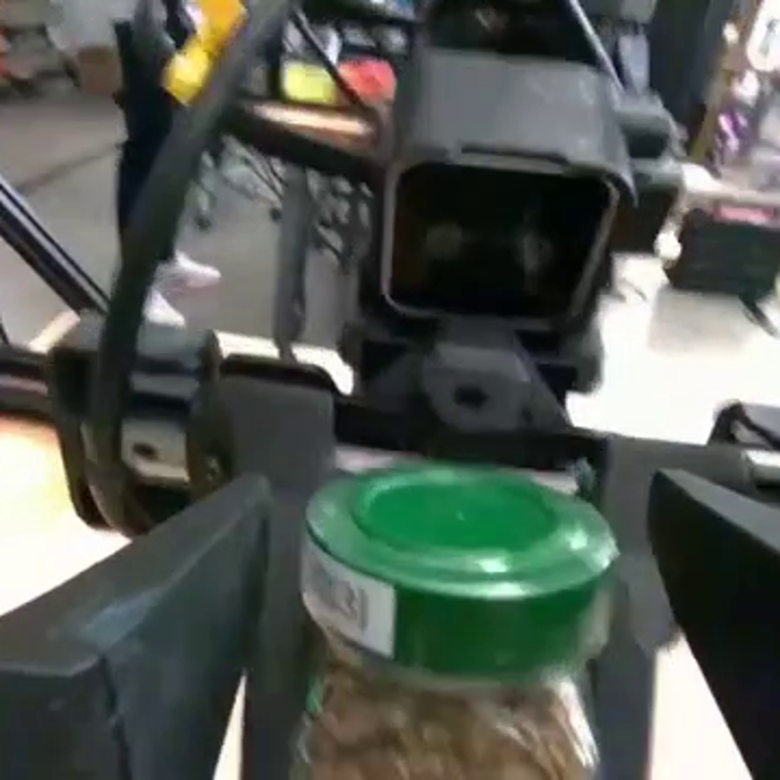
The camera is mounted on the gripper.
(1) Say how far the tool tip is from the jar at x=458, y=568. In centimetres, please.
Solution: 3.9 centimetres from the fingertips.
